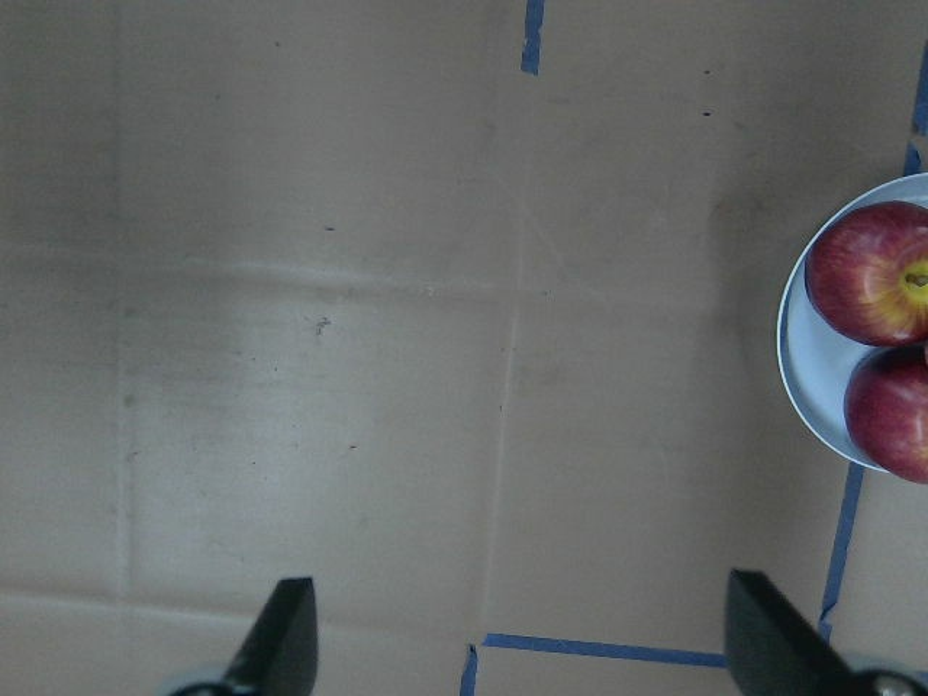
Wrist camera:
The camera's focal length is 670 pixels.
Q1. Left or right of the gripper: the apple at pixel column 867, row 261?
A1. right

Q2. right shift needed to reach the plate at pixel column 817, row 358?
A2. yes

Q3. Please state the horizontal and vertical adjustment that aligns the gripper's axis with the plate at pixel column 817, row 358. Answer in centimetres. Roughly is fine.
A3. right: 20 centimetres, up: 3 centimetres

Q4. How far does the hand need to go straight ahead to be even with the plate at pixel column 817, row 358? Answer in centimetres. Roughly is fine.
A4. roughly 26 centimetres

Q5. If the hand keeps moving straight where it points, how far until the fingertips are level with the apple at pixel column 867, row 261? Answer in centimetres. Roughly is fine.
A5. roughly 19 centimetres

